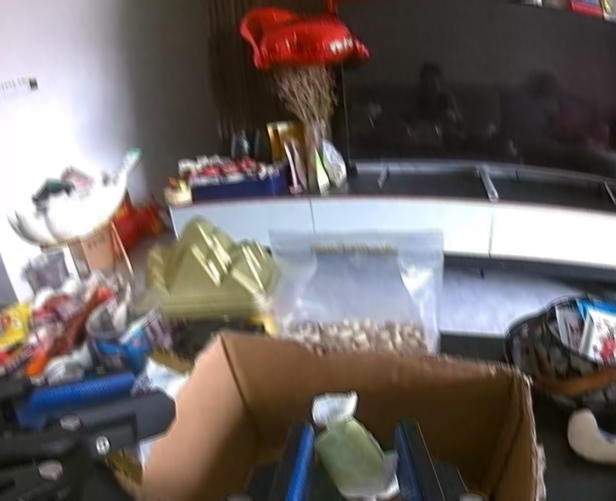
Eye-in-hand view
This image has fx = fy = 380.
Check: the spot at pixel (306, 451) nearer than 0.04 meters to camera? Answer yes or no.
No.
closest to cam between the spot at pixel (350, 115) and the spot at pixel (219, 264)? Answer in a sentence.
When the spot at pixel (350, 115) and the spot at pixel (219, 264) are compared by distance to the camera, the closer is the spot at pixel (219, 264).
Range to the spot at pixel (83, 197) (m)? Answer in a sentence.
The spot at pixel (83, 197) lies at roughly 0.440 meters from the camera.
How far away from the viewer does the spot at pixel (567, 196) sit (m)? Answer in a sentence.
The distance between the lens and the spot at pixel (567, 196) is 1.189 meters.
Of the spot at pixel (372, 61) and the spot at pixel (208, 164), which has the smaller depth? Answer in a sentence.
Of the spot at pixel (208, 164) and the spot at pixel (372, 61), the one nearer the lens is the spot at pixel (372, 61).
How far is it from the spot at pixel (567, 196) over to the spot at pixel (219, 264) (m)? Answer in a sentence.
Measured in 3D, the distance from the spot at pixel (567, 196) to the spot at pixel (219, 264) is 1.306 meters.
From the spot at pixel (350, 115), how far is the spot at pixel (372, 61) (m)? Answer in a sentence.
The distance separating the spot at pixel (350, 115) and the spot at pixel (372, 61) is roughly 0.247 meters.
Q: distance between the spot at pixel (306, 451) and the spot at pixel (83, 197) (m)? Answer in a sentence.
In the real scene, the spot at pixel (306, 451) and the spot at pixel (83, 197) are separated by 0.474 meters, point to point.
